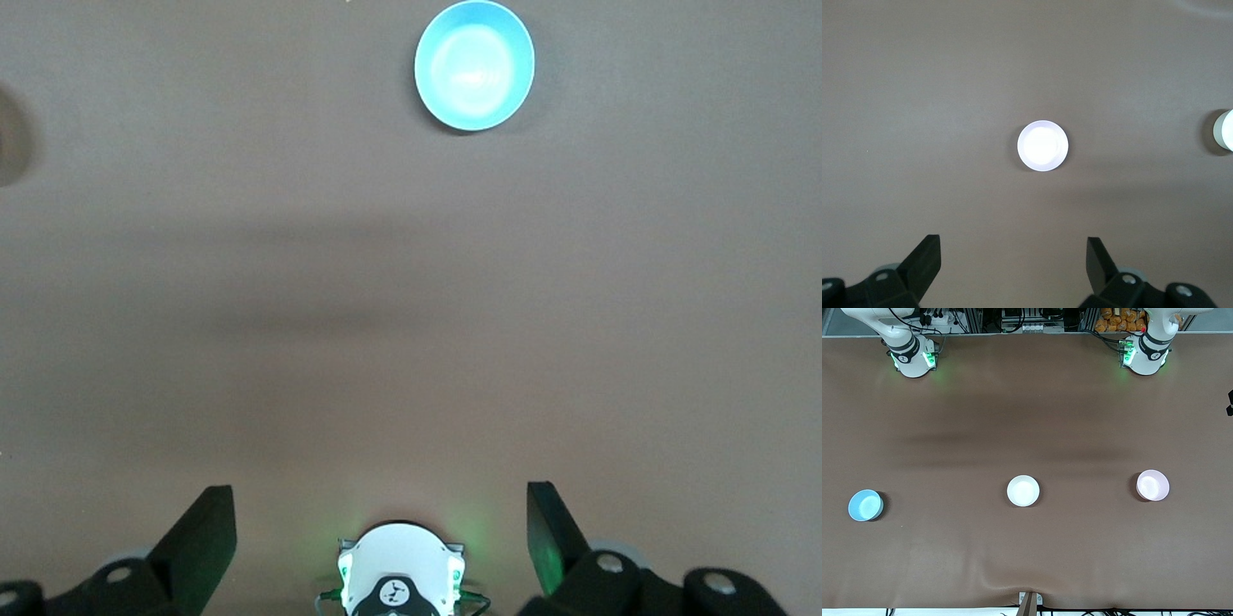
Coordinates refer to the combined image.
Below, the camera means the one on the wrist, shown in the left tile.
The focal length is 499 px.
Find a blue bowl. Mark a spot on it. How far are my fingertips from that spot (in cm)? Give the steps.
Where the fingertips would meet: pixel (381, 490), depth: about 16.4 cm
Blue bowl: pixel (475, 65), depth: about 53.5 cm
Ahead = object depth - fingertip depth = 53.5 - 16.4 = 37.1 cm
Right of the fingertips: about 7.8 cm
Down from the fingertips: about -32.4 cm
Straight-line distance = sqrt(ahead^2 + right^2 + down^2) = sqrt(37.1^2 + 7.8^2 + (-32.4)^2) = 49.9 cm
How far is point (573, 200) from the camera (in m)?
0.58
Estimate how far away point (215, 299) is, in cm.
63.6
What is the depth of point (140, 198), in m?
0.60
